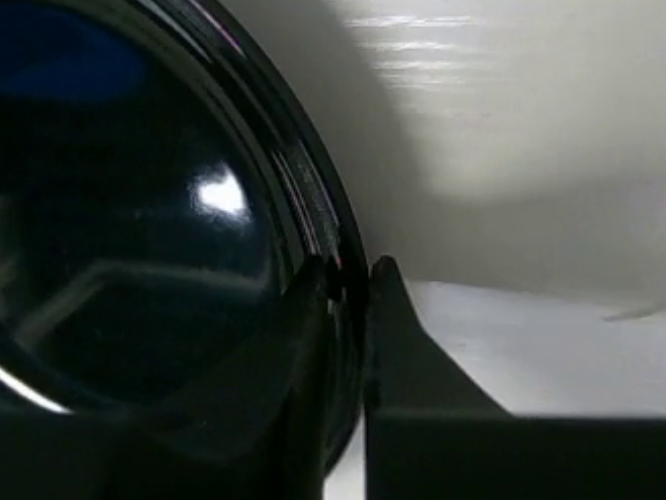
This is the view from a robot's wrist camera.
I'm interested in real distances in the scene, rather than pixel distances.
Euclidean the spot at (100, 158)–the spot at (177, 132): 0.8 inches
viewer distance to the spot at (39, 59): 6.1 inches
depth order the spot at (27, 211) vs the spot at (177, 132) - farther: The spot at (27, 211)
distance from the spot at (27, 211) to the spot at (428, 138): 3.7 inches
